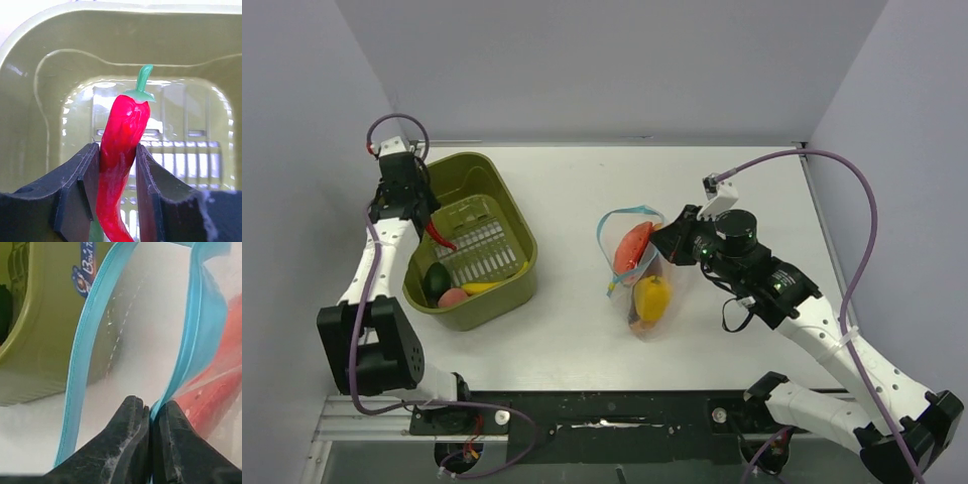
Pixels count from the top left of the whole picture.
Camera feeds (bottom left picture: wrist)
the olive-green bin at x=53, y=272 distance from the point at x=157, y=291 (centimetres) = 13.8
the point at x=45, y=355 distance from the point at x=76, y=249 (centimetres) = 12.6
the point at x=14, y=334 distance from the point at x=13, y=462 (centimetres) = 26.1
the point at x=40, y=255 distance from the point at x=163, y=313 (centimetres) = 16.0
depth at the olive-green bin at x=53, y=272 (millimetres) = 416
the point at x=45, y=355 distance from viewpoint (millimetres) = 424
